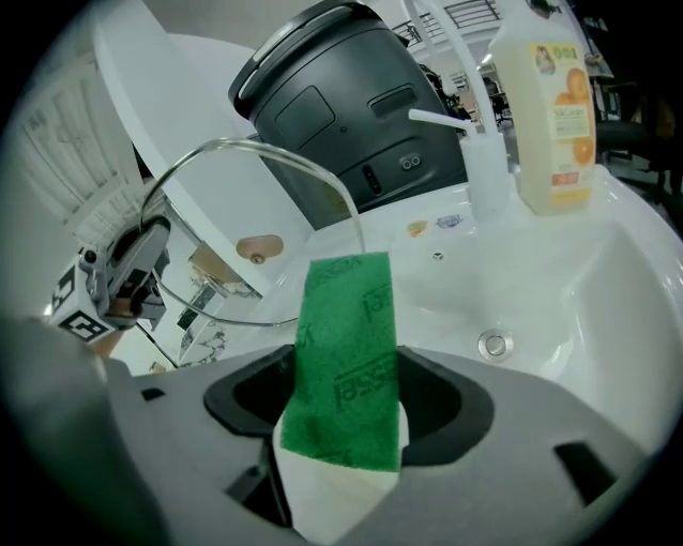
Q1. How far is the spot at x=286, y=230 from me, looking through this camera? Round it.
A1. It's roughly 18 in from the lens.

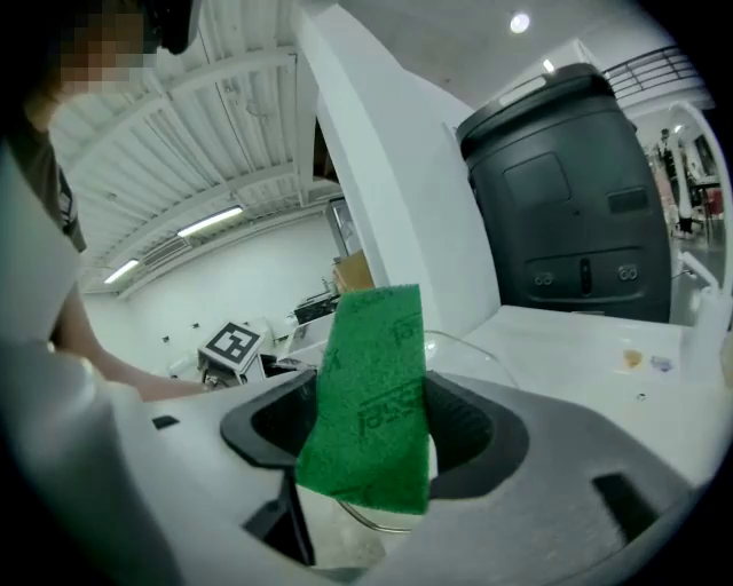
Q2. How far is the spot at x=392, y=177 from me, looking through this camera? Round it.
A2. It's roughly 13 in from the lens.

